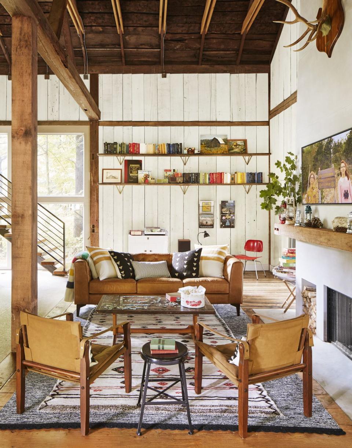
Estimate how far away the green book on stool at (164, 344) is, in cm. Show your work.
Edges: (150, 343), (175, 344)
Physical size parallel to the image plane ≈ 17.4 cm
Apparent size = √((175 − 150)² + (344 − 343)²) = 25 px
Focal length ≈ 360 px
Distance from the camera = focal length × physical size ÷ apparent size = 360 × 17.4 ÷ 25 = 250.6 cm
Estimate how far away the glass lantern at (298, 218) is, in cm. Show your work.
Edges: (298, 209), (298, 226)
Physical size parallel to the image plane ≈ 22.4 cm
Apparent size = 226 − 209 = 17 px
Distance from the camera = focal length × physical size ÷ apparent size = 360 × 22.4 ÷ 17 = 474.4 cm
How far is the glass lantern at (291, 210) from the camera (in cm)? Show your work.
Edges: (291, 197), (290, 224)
Physical size parallel to the image plane ≈ 39.5 cm
Apparent size = √((291 − 290)² + (224 − 197)²) = 27 px
Distance from the camera = focal length × physical size ÷ apparent size = 360 × 39.5 ÷ 27 = 526.7 cm
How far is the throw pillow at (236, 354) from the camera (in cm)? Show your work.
Edges: (245, 335), (236, 366)
Physical size parallel to the image plane ≈ 21.7 cm
Apparent size = √((245 − 236)² + (366 − 335)²) = 32 px
Distance from the camera = focal length × physical size ÷ apparent size = 360 × 21.7 ÷ 32 = 244.1 cm
